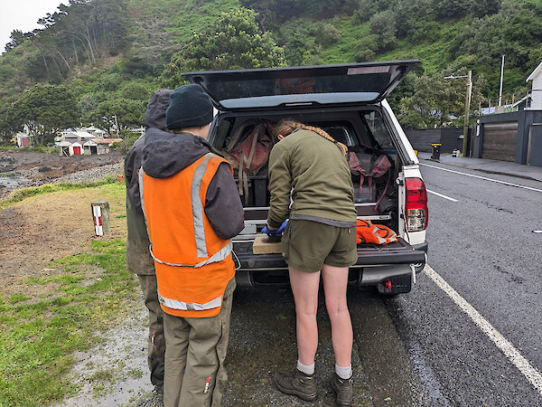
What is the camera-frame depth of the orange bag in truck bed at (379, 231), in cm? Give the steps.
Edges: (356, 235), (397, 236)
Real span parallel to the image plane ≈ 32.9 cm
Span in the image = √((397 - 356)² + (236 - 235)²) = 41 px
Focal length ≈ 390 px
Depth = focal length · real span / span in the image = 390 · 32.9 / 41 = 313.0 cm
